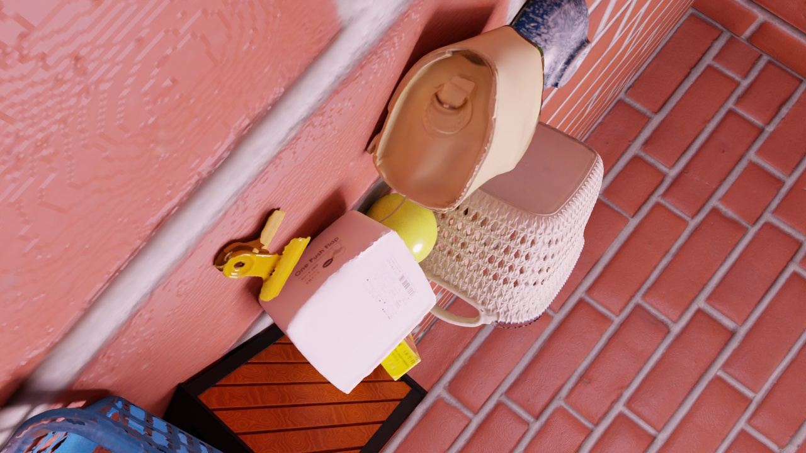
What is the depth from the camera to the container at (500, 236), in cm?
63.4
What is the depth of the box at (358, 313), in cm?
45.2
